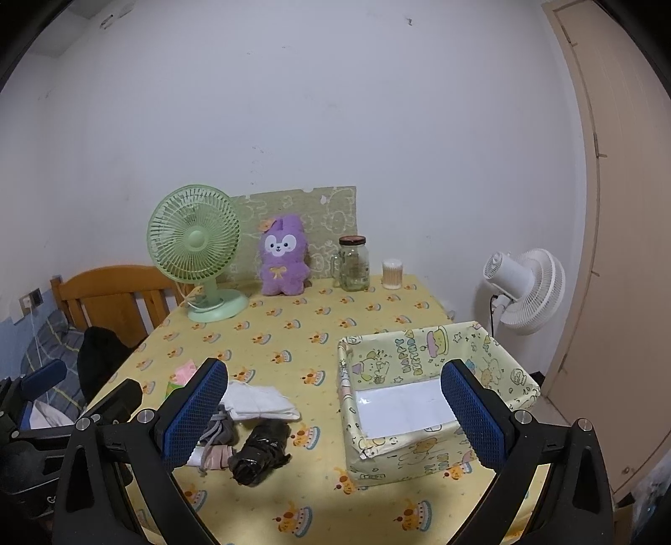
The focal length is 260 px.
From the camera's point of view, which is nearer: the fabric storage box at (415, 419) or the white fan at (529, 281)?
The fabric storage box
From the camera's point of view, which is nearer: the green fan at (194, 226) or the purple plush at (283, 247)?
The green fan
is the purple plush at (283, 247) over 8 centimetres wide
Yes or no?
Yes
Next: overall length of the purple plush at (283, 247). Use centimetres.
22.1 centimetres
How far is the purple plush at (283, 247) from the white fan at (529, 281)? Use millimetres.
736 millimetres
